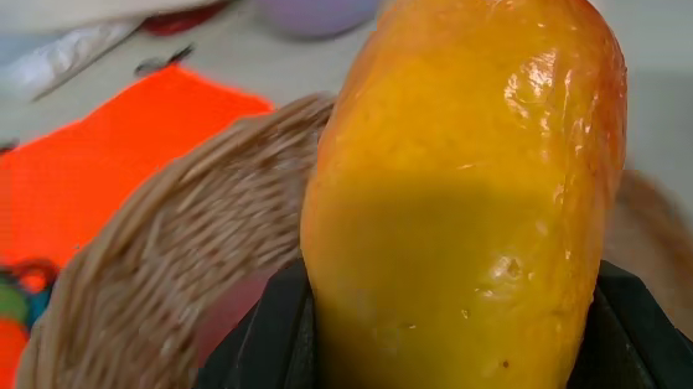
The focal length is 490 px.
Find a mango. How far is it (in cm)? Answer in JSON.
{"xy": [464, 182], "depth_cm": 6.7}
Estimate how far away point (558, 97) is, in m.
0.072
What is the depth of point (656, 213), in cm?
14.8
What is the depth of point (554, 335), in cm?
6.7
